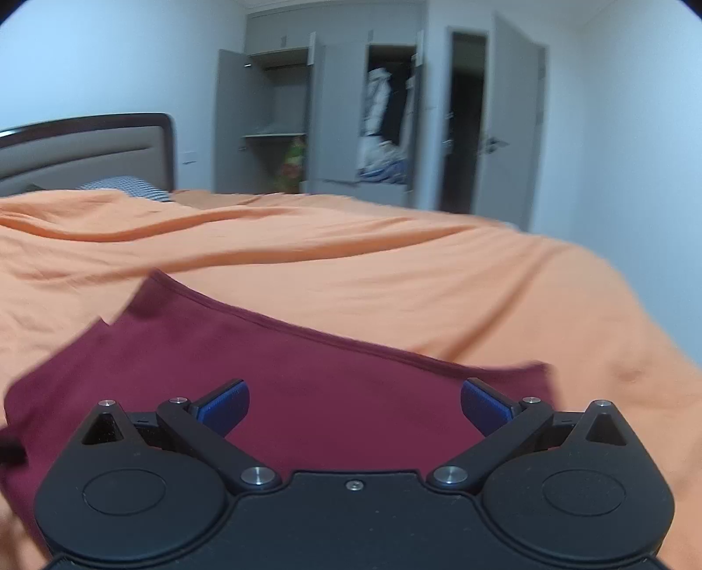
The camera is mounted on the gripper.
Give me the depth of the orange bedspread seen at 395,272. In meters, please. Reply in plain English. It's about 0.47 m away.
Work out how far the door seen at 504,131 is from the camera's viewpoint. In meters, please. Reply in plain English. Somewhere near 1.89 m.
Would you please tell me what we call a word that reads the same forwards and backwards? A word that reads the same in both directions is called a palindrome.
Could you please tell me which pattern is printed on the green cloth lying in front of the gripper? The cloth is plain maroon, not green.
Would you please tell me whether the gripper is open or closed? The gripper is open.
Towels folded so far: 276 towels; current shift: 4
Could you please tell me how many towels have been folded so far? So far, 276 towels have been folded.
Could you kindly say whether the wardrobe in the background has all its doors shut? No, some of the wardrobe doors are standing open.
